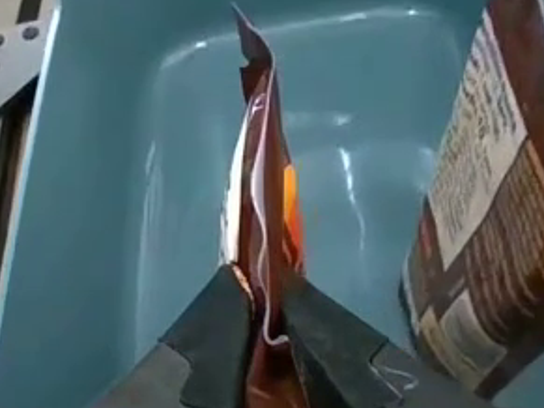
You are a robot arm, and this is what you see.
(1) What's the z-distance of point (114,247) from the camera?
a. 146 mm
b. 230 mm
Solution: b.
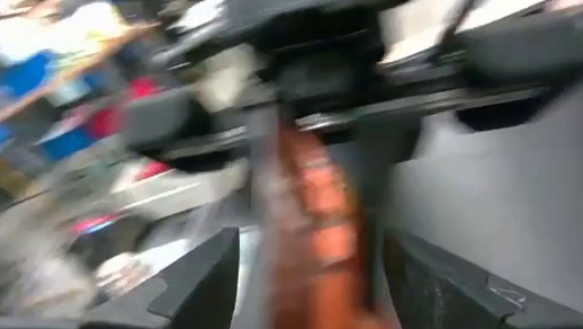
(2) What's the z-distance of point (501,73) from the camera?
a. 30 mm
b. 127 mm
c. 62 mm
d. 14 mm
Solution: b.
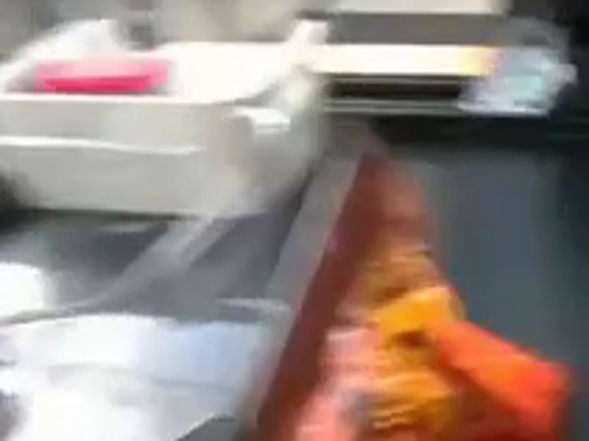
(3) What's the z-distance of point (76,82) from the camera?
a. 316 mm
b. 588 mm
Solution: b.
